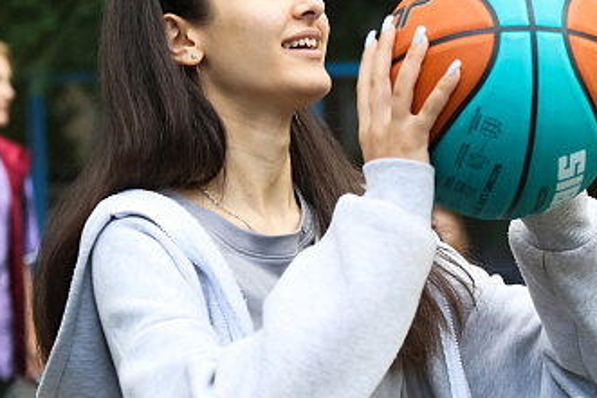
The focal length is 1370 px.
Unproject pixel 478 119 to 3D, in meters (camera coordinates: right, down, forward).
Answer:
(0.27, -0.12, 2.07)

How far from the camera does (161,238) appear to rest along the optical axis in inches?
81.1

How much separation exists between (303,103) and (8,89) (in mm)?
3199

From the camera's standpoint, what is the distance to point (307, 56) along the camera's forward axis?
2.26 m

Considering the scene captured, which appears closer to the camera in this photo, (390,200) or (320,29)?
(390,200)

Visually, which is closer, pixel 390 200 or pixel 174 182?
pixel 390 200

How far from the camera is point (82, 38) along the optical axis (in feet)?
34.6

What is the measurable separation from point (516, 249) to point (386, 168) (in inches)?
16.4

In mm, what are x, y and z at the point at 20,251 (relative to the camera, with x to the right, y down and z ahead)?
(-1069, 201, 5227)

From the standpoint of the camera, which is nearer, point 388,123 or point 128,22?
point 388,123

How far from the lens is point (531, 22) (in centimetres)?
219

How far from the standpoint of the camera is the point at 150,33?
7.67ft

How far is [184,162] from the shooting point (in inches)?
89.5

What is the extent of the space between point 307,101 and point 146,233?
40 cm

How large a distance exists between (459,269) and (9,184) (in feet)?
10.3

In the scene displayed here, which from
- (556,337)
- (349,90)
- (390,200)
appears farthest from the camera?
(349,90)

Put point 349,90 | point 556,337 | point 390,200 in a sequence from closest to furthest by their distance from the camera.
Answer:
point 390,200
point 556,337
point 349,90

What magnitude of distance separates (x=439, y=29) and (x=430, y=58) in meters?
0.07

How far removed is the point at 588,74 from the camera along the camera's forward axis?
7.22 feet

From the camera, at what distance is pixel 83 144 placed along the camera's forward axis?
12486mm

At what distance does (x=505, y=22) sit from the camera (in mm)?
2169

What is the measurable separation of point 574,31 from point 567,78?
0.09 meters

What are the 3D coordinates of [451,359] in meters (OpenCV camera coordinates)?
(0.26, 0.27, 2.29)
